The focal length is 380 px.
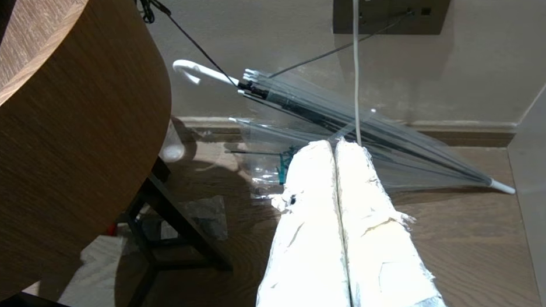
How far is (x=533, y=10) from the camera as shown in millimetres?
553

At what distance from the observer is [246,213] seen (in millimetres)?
845

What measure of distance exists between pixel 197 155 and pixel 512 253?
2.440 ft

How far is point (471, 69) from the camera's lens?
66.9cm

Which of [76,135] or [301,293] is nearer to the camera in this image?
[301,293]

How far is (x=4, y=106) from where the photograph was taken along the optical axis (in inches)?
9.24

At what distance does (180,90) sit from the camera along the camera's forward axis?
32.58 inches

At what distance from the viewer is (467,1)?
555 mm

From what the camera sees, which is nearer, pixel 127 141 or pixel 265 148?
pixel 127 141

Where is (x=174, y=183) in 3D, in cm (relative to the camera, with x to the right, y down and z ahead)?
(-23.4, 7.4, 91.9)

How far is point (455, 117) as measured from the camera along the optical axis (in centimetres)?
79.5

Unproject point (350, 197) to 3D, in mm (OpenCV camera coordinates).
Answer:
(20, 11, 94)

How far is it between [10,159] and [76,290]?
67.1cm

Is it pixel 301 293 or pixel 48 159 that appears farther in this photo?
pixel 48 159

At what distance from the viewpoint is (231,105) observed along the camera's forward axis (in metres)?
0.862

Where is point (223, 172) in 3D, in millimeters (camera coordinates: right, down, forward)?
(-117, 47, 917)

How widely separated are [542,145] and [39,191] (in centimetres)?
79.3

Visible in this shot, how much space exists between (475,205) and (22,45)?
0.810 metres

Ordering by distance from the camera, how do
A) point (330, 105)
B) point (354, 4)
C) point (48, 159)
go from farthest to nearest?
point (330, 105) > point (354, 4) > point (48, 159)

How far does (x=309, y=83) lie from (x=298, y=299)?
668 mm

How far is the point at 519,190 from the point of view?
765mm

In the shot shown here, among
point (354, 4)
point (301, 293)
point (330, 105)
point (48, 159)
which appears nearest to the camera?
point (301, 293)

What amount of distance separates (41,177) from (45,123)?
0.139ft
